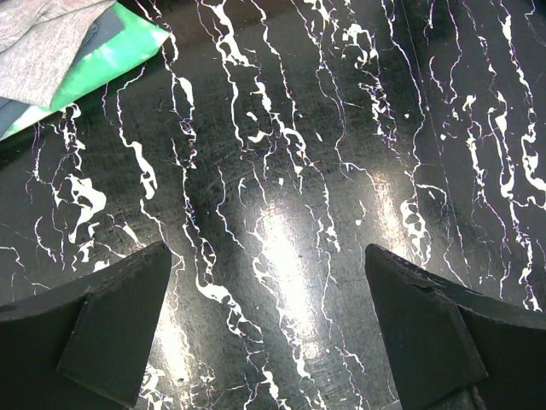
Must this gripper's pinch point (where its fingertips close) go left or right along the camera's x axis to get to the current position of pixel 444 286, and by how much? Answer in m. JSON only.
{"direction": "right", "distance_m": 0.052}

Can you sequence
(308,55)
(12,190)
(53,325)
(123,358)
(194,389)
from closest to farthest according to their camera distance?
(53,325), (123,358), (12,190), (194,389), (308,55)

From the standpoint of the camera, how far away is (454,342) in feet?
0.266

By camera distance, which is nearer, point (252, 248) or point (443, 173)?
point (252, 248)

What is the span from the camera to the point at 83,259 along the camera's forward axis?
0.287m

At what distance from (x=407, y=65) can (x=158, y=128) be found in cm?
26.5

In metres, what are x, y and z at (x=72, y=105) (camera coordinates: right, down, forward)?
(-0.175, -0.089, 0.286)

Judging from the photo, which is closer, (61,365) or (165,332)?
(61,365)

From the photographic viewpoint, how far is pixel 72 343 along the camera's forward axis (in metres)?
0.073

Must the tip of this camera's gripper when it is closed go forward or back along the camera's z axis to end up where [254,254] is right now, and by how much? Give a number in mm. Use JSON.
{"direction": "forward", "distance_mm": 169}

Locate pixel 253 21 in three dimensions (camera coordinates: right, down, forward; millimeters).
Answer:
(-20, -180, 319)

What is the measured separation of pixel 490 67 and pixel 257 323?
382 mm

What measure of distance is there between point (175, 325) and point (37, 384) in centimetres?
25.3

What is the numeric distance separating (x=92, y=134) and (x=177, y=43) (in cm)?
11.3

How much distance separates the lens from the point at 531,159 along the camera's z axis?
38.6 cm

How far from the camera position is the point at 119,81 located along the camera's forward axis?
0.294 m

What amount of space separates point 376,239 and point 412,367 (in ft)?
0.822

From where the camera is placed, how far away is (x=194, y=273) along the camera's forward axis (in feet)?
1.006

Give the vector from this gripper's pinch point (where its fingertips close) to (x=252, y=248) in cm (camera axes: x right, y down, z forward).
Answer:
(-1.8, 1.9, 16.9)

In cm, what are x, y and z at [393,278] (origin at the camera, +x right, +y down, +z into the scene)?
(4.3, 2.5, 11.9)

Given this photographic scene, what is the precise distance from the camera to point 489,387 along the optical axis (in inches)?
2.73

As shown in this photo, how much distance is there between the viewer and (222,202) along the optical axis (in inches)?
12.29

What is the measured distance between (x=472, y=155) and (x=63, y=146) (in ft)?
1.352

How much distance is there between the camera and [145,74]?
29.8 cm

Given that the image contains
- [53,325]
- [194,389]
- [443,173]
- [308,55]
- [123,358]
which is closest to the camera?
[53,325]

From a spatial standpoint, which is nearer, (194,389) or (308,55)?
(194,389)

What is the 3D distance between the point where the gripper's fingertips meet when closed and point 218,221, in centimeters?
17.0
